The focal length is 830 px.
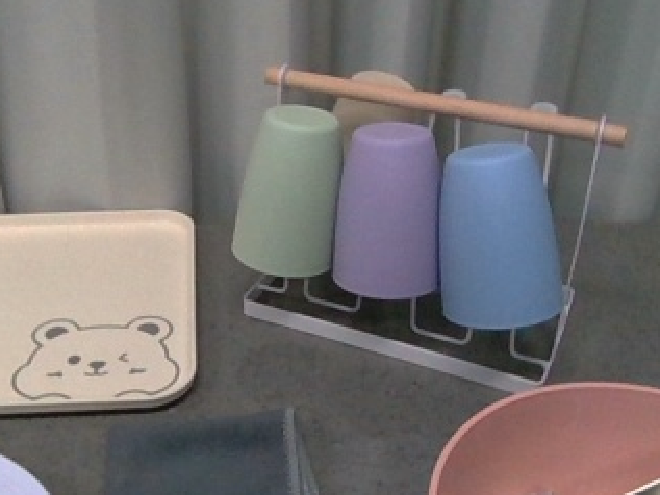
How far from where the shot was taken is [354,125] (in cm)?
61.4

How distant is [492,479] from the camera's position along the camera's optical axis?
0.42 metres

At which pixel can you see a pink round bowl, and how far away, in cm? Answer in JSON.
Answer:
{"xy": [494, 477], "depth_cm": 42.1}

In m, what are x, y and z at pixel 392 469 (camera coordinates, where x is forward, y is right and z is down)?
(0.519, 0.038, 0.138)

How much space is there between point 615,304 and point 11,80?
1.788 ft

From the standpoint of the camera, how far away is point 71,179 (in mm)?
744

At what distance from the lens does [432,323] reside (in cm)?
63.9

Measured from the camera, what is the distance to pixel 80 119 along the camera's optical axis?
0.71 metres

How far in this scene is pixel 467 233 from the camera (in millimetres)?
536

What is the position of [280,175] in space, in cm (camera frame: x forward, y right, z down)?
(57.7, -3.6, -5.0)

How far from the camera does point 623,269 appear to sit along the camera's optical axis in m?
0.76

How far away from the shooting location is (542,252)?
21.20 inches

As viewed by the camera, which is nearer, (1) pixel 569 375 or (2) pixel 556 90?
(1) pixel 569 375

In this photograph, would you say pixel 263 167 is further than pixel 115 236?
No

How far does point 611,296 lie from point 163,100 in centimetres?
41.7

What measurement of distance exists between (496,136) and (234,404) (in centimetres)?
26.6

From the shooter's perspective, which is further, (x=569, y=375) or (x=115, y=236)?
(x=115, y=236)

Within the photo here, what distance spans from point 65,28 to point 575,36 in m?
0.45
